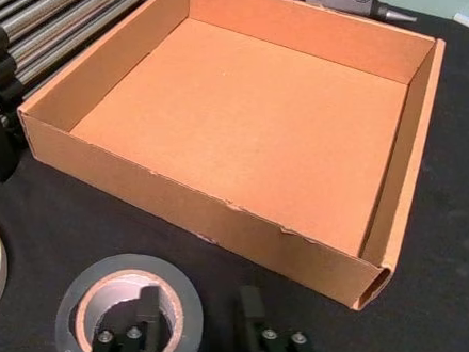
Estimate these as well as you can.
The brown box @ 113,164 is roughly 20 cm across.
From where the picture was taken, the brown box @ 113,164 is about 21 cm away.
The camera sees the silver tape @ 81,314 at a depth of 18 cm.
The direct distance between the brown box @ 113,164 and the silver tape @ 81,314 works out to 7 cm.
